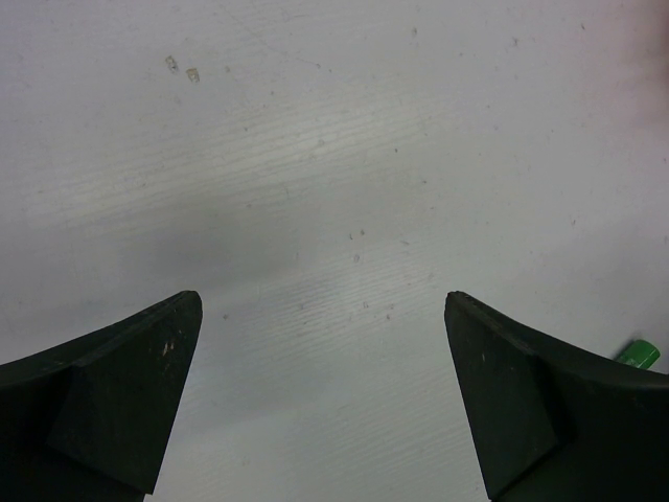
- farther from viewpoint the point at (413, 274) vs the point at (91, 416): The point at (413, 274).
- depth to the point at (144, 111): 20.6 cm.
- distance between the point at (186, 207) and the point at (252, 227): 3.6 cm.
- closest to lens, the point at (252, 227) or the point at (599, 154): The point at (252, 227).
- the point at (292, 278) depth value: 24.1 cm.
